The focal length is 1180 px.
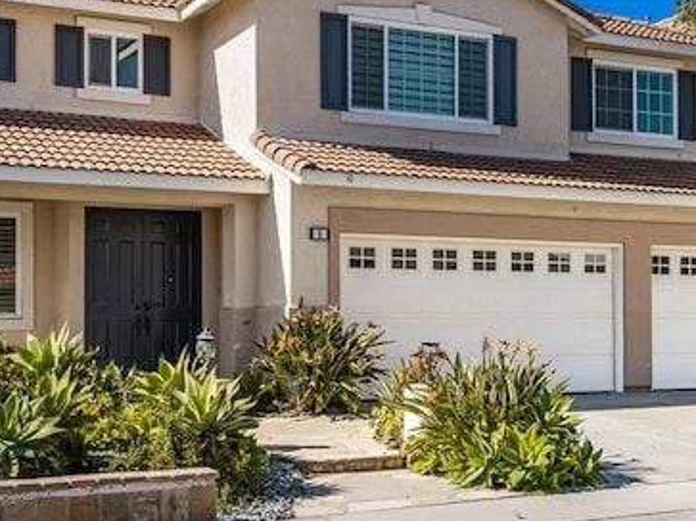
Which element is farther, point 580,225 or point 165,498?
point 580,225

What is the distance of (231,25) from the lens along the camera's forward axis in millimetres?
17622

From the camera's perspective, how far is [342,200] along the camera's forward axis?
16134 mm

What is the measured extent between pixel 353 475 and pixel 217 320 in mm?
6386

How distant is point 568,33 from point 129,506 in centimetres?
1304

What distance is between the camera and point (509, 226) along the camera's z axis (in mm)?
17359

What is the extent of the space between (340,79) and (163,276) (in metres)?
3.92

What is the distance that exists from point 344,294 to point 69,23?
599cm

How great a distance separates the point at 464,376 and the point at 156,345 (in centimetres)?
691

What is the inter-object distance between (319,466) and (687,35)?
12971 mm

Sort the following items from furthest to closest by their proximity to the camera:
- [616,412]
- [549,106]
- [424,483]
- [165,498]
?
[549,106]
[616,412]
[424,483]
[165,498]

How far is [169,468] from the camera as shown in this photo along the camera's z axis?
9.76 m

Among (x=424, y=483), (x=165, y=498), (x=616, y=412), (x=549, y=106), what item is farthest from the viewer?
(x=549, y=106)

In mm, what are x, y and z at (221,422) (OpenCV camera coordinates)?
(-1091, 1396, 10170)

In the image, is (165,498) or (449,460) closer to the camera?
(165,498)

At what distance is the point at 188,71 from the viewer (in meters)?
18.9

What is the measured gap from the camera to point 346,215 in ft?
53.1

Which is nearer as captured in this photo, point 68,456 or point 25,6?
point 68,456

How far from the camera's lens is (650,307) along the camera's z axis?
18.5 metres

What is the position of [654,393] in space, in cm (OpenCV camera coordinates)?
(474, 206, 1828)

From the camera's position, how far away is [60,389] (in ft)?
31.9

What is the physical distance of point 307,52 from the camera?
17169 mm

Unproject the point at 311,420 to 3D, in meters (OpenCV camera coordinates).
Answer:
(-0.45, 1.96, 14.43)
